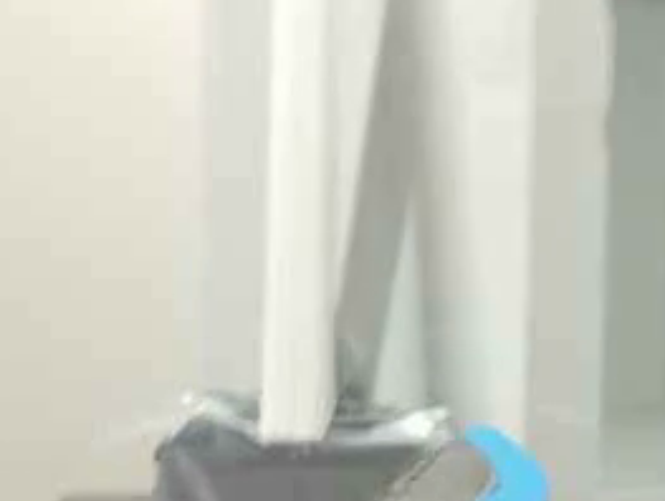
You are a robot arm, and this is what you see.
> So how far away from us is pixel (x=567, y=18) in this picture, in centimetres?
36.5 centimetres
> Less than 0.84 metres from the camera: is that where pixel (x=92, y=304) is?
Nope
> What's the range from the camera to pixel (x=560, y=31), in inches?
14.3 inches
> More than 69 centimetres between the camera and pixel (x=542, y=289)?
Nope
